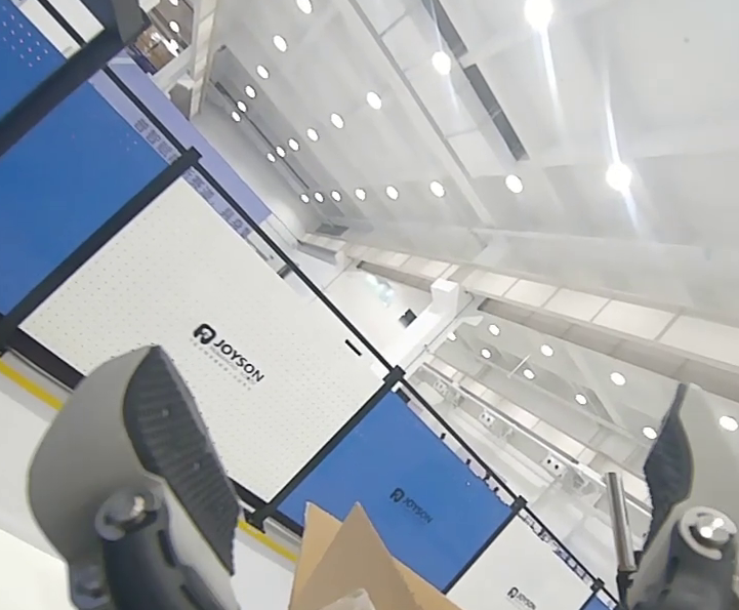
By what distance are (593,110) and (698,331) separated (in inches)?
173.79

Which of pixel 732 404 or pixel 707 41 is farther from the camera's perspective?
pixel 732 404

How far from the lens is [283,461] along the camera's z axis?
104.90 inches

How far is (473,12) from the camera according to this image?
882.5 centimetres

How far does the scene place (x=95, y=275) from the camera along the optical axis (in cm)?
225.1

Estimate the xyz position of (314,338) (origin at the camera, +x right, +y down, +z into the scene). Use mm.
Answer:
(-283, 178, 2594)

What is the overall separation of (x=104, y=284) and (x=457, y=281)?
1132.8cm

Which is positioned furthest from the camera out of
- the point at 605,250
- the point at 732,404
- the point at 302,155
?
the point at 302,155

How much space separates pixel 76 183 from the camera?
2170 millimetres

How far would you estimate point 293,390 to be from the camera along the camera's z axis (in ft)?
8.555

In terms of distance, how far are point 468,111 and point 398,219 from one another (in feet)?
16.074

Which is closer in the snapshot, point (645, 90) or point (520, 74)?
point (645, 90)

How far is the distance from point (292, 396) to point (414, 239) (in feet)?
39.485

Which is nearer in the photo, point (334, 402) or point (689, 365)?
point (334, 402)

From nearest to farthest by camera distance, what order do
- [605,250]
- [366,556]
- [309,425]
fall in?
[366,556], [309,425], [605,250]

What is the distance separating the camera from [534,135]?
9.628m

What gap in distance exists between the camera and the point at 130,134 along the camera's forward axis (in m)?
2.208

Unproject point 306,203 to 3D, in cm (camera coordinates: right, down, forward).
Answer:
(-179.1, -294.4, 1495.8)

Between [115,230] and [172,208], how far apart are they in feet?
0.833

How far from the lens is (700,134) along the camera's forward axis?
7108mm

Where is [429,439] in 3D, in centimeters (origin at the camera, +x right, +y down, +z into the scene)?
(37.0, 82.0, 291.8)

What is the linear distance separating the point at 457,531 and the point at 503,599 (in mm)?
799

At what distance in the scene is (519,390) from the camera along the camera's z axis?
38.833 feet
